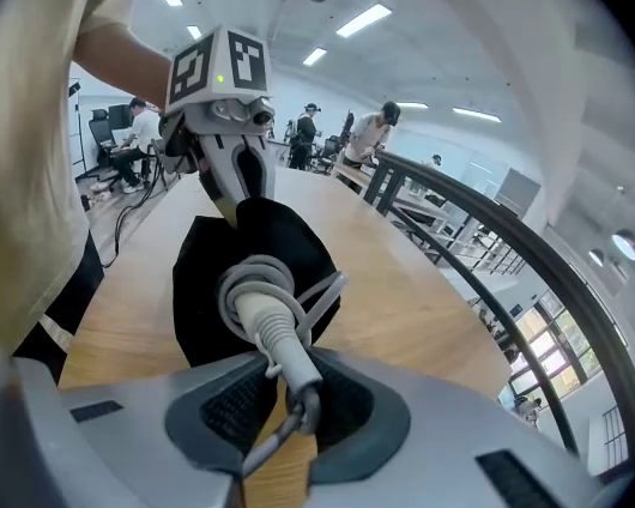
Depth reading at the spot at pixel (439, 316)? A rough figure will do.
353 mm.
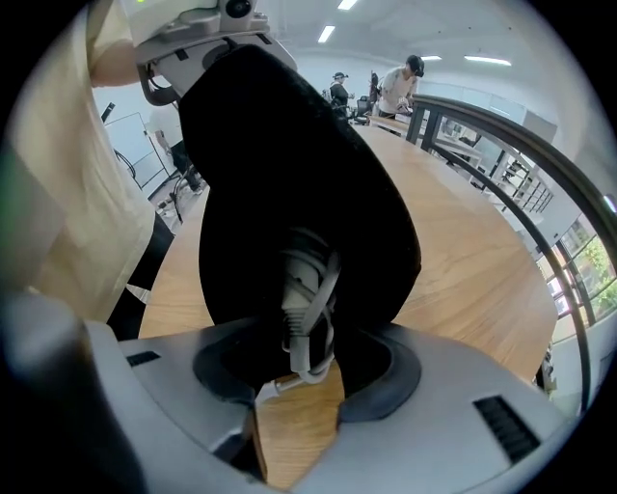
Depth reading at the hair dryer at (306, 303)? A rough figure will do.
90 mm.
